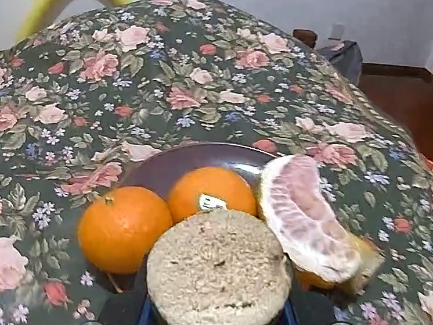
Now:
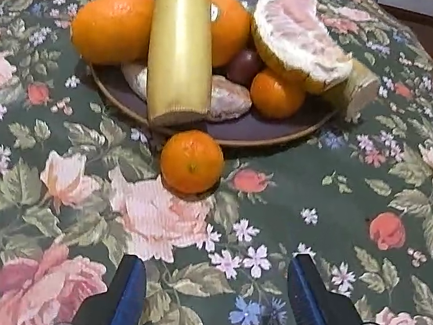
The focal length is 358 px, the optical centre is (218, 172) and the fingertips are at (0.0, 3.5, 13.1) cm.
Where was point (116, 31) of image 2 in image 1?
[123, 252]
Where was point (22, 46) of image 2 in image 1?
[28, 226]
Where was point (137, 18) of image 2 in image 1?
[144, 238]
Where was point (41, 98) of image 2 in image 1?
[60, 297]
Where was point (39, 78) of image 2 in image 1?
[53, 273]
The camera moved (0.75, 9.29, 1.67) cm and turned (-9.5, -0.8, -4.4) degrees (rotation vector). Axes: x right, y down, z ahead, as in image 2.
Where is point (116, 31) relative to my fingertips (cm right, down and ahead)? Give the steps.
In image 1: (123, 252)
Lens distortion: too large to triangulate
Depth ≈ 19.7 cm
Right of the camera ≈ -6.1 cm
Down from the camera ≈ -8.5 cm
From the fingertips = (right, down, depth) − fingertips = (-6.1, -8.5, 19.7) − (0.0, 3.5, 13.1) = (-6.1, -12.0, 6.6) cm
Would the fingertips close on that exact spot? no
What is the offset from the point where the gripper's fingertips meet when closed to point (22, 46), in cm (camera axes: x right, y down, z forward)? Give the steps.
In image 1: (28, 226)
Lens distortion: too large to triangulate
Depth ≈ 24.8 cm
Right of the camera ≈ -16.0 cm
Down from the camera ≈ -10.4 cm
From the fingertips = (right, down, depth) − fingertips = (-16.0, -10.4, 24.8) − (0.0, 3.5, 13.1) = (-16.0, -13.9, 11.7) cm
Would the fingertips close on that exact spot? no
